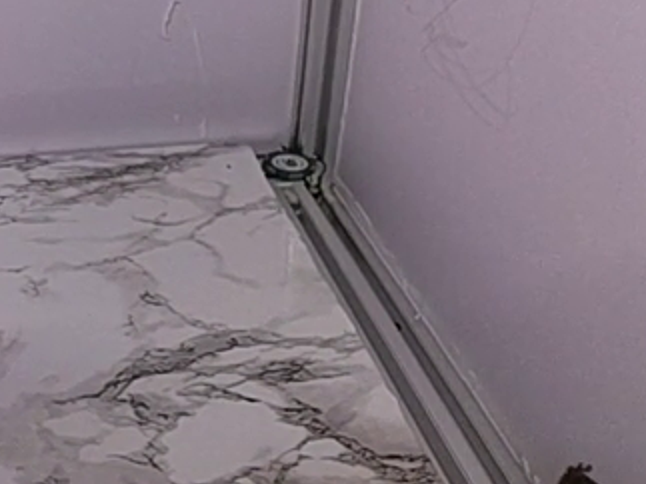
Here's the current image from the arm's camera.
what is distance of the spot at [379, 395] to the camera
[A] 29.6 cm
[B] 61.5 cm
A
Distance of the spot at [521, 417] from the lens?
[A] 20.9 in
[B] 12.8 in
B
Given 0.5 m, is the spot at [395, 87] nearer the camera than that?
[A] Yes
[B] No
A
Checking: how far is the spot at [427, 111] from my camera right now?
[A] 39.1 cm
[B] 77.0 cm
A
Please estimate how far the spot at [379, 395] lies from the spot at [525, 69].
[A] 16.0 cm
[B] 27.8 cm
A
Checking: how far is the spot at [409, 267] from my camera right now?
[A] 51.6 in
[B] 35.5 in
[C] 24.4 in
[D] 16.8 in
D
